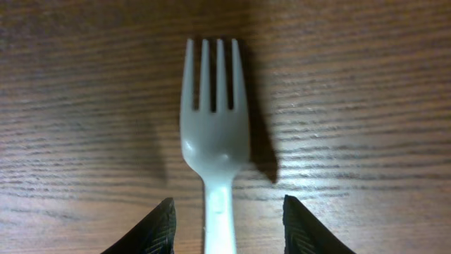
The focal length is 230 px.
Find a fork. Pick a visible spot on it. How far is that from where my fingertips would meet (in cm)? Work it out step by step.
Where the fingertips would meet: at (222, 210), depth ≈ 9.5 cm
Fork: at (213, 130), depth ≈ 8.8 cm
Ahead = object depth − fingertip depth = 8.8 − 9.5 = -0.7 cm
Right of the fingertips ≈ -0.3 cm
Down from the fingertips ≈ -3.3 cm
Straight-line distance = √(ahead² + right² + down²) = √((-0.7)² + (-0.3)² + (-3.3)²) = 3.4 cm
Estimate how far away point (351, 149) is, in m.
0.10
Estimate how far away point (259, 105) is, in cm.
9.1
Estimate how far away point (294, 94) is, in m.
0.09
